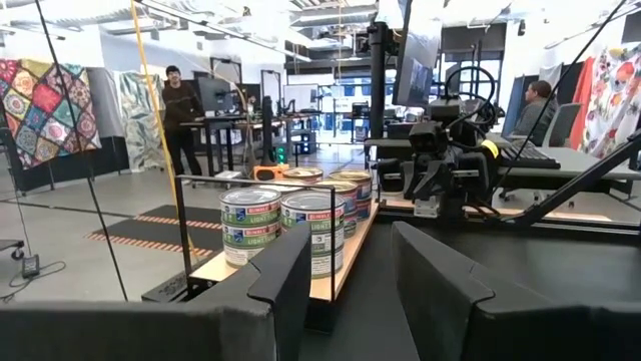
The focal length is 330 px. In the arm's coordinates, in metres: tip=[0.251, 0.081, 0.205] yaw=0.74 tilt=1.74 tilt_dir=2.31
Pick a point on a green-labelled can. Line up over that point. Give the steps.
Green-labelled can: at (250, 205)
Going straight down, the gripper lands: below the picture
Gap right in the picture ≈ -0.108 m
Gap up in the picture ≈ 0.306 m
Picture right, in the arm's axes = (cos(yaw), sin(yaw)) = (cos(0.74), sin(0.74)) = (0.738, 0.674)
Picture up, in the arm's axes = (-sin(yaw), cos(yaw)) = (-0.674, 0.738)
Move = gap right × picture right + gap up × picture up = -0.108 × (0.738, 0.674) + 0.306 × (-0.674, 0.738) = (-0.286, 0.153) m
Target = tip + move = (0.251, 0.081) + (-0.286, 0.153) = (-0.035, 0.234) m
Distance to move = √((-0.286)² + 0.153²) = 0.324 m
Lined up already (within 0.02 m)? 0.324 ≥ 0.02, so no
